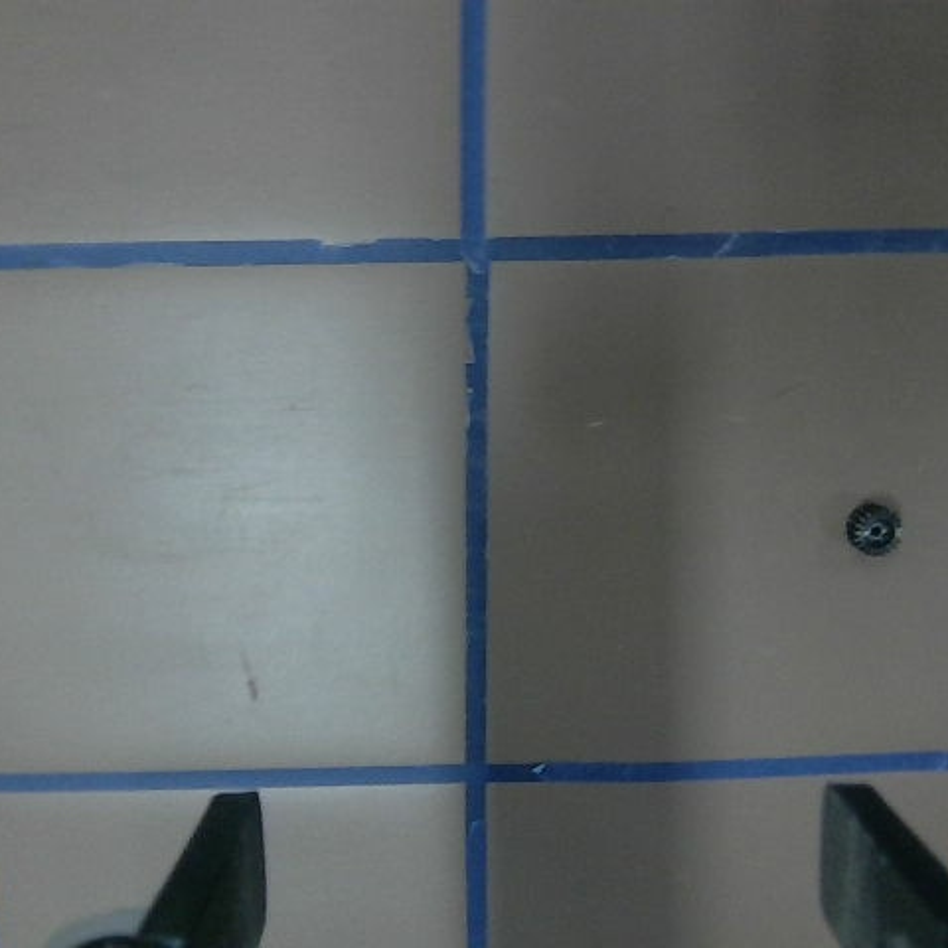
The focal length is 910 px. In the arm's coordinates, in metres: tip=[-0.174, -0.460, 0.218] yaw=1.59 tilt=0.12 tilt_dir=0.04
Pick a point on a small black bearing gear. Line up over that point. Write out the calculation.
Small black bearing gear: pixel (875, 528)
Where the gripper would land: (493, 494)
Offset right in the picture ≈ 0.162 m
Offset up in the picture ≈ -0.016 m
Picture right, in the arm's axes = (cos(yaw), sin(yaw)) = (cos(1.59), sin(1.59)) = (-0.019, 1.000)
Picture up, in the arm's axes = (-sin(yaw), cos(yaw)) = (-1.000, -0.019)
Move = offset right * picture right + offset up * picture up = 0.162 * (-0.019, 1.000) + (-0.016) * (-1.000, -0.019) = (0.013, 0.162) m
New position = tip + move = (-0.174, -0.460) + (0.013, 0.162) = (-0.161, -0.298) m
Distance to move = sqrt(0.013^2 + 0.162^2) = 0.163 m
Lined up before moving (within 0.02 m)? 0.163 >= 0.02, so no
